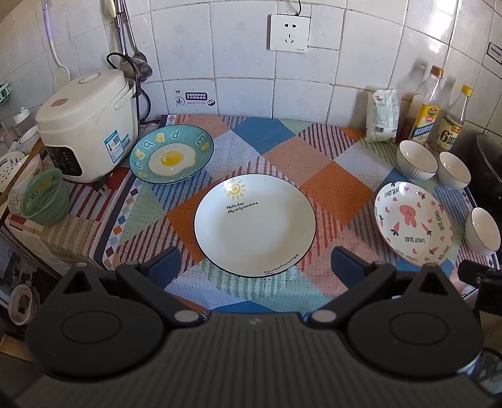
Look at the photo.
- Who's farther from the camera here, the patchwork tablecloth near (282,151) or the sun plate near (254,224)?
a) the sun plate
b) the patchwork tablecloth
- b
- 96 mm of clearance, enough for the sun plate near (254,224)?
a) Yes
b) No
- b
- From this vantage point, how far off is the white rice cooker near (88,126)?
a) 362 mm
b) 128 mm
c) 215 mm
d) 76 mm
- a
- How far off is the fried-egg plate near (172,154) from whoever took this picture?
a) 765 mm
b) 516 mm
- b
